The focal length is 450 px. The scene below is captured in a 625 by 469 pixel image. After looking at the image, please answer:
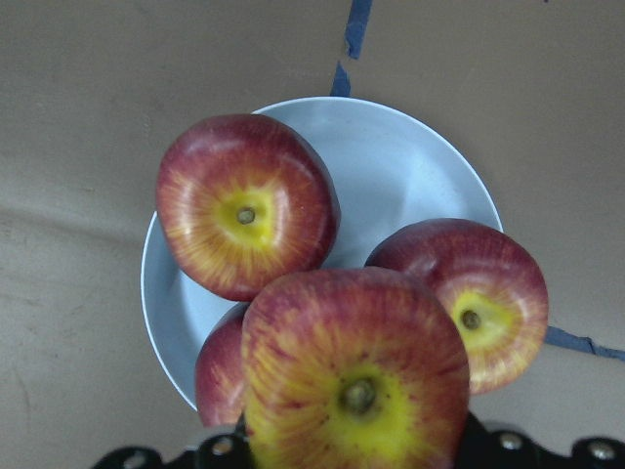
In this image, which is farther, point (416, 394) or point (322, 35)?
point (322, 35)

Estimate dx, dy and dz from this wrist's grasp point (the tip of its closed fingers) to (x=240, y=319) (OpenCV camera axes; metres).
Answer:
(-0.044, -0.022, 0.034)

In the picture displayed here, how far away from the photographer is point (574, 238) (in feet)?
0.817

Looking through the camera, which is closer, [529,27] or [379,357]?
[379,357]

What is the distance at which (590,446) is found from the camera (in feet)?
0.341

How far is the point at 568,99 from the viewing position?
242 mm

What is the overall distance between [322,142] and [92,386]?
0.588 feet

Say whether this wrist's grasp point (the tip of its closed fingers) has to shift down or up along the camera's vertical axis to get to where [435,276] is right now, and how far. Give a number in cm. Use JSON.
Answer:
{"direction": "up", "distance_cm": 4.3}

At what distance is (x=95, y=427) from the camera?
24.5cm

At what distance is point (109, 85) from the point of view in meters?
0.229

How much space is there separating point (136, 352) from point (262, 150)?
0.144m

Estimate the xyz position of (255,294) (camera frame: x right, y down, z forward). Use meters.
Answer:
(-0.024, 0.024, 0.174)

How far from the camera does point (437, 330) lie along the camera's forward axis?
11.6 centimetres

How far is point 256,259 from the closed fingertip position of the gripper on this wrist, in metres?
0.061

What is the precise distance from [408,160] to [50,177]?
18.4 centimetres

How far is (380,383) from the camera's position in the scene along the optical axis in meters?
0.112

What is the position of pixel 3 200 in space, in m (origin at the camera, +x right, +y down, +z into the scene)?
(-0.162, -0.016, 0.231)

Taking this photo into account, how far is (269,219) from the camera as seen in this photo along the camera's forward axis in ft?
0.551

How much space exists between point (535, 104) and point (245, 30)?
0.157 meters

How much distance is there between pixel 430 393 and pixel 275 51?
18.5cm

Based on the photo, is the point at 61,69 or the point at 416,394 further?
the point at 61,69

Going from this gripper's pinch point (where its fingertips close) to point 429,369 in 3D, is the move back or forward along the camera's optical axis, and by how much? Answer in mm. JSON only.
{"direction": "back", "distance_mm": 47}

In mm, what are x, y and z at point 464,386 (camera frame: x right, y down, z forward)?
(38, 40, 117)

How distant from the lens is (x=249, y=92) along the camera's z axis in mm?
232

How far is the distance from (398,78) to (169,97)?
11.9 cm
